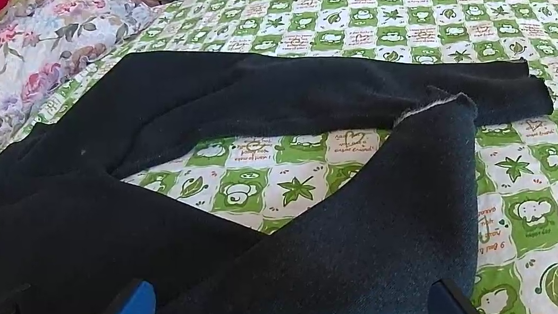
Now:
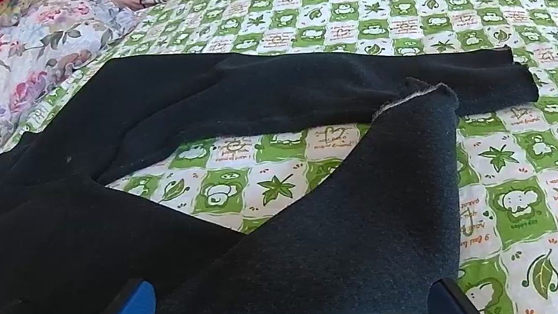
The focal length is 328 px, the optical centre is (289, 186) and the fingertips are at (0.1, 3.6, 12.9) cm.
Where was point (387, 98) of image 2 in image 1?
[407, 105]
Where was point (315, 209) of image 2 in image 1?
[337, 212]
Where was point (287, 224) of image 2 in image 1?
[310, 225]
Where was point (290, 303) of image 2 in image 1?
[316, 302]
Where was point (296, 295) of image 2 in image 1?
[322, 295]
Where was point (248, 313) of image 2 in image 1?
[271, 312]
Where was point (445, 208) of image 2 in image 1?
[464, 214]
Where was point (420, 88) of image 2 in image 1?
[440, 96]
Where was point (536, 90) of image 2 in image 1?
[551, 103]
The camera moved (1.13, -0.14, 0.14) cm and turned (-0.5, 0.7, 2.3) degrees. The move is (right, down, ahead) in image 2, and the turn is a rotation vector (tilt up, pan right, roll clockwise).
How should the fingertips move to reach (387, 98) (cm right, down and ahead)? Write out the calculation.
Match in image 1: (407, 105)
Lens distortion: too large to triangulate
Estimated depth ≈ 25.5 cm
Right of the camera ≈ 8.1 cm
Down from the camera ≈ -7.3 cm
Offset = (right, down, depth) − fingertips = (8.1, -7.3, 25.5) − (0.1, 3.6, 12.9) = (8.0, -10.9, 12.6) cm
Between the fingers? no
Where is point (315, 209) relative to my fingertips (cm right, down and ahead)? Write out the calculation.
Match in image 1: (337, 212)
Lens distortion: small
Corrected for the turn = (337, 212) rotated by (0.5, -0.7, -2.3) degrees = (334, 207)
Disparity in x = 334 − 315 = 19 px
Pixels from centre = 334 − 289 = 45 px
Depth = (focal length × move right − pixels from centre × move ahead) / disparity = (328 × 1.13 − 45 × 0.14) / 19 = (370.64 − 6.3) / 19 = 364.34 / 19 = 19.2 cm
Right of the camera = (x − centre x) × depth / focal length = (315 − 289) × 19.2 / 328 = 1.5 cm
Down from the camera = (y − centre y) × depth / focal length = (209 − 186) × 19.2 / 328 = 1.3 cm
Offset = (right, down, depth) − fingertips = (1.5, 1.3, 19.2) − (0.1, 3.6, 12.9) = (1.4, -2.3, 6.3) cm
Between the fingers? no
